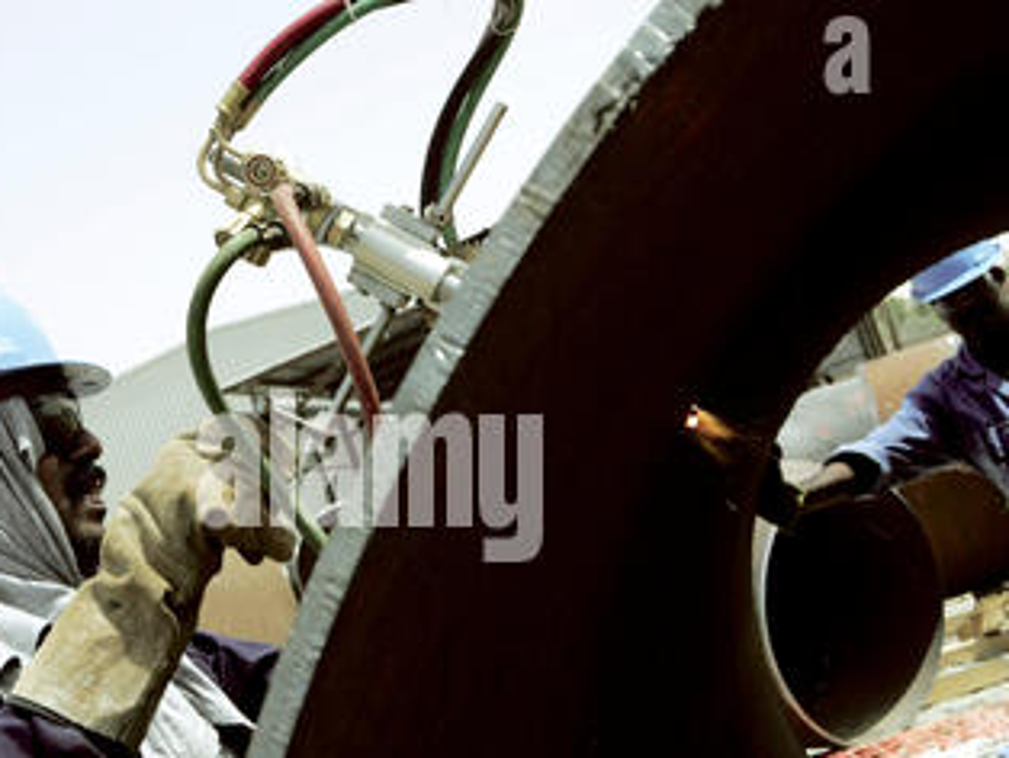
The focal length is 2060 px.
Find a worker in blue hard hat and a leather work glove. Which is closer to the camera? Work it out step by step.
Worker in blue hard hat: pixel (11, 643), depth ≈ 198.8 cm
Leather work glove: pixel (152, 586), depth ≈ 174.3 cm
Comparison: 174.3 < 198.8
Closer: leather work glove
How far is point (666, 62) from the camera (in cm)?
124.5
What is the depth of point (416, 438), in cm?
122.1
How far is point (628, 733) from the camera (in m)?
1.68
